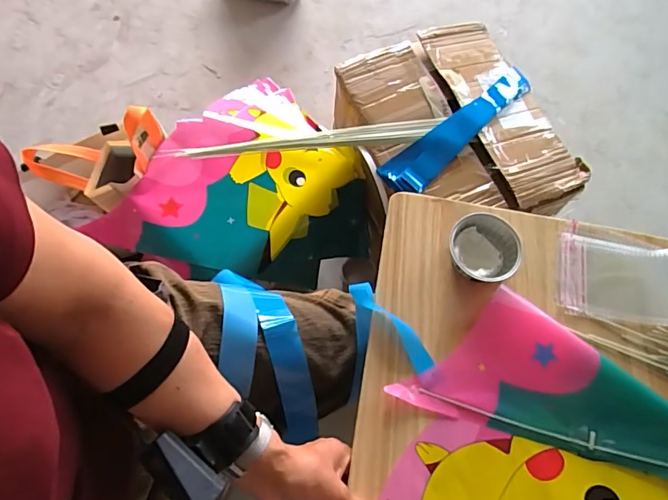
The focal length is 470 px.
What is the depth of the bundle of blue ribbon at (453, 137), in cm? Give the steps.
Endpoints: (390, 187), (529, 83)
Actual size ~ 32.1 cm
Size in the image = sqrt((529 - 390)**2 + (187 - 83)**2) = 174 px
Distance from the camera = focal length * actual size / size in the image = 470 * 32.1 / 174 = 86.7 cm
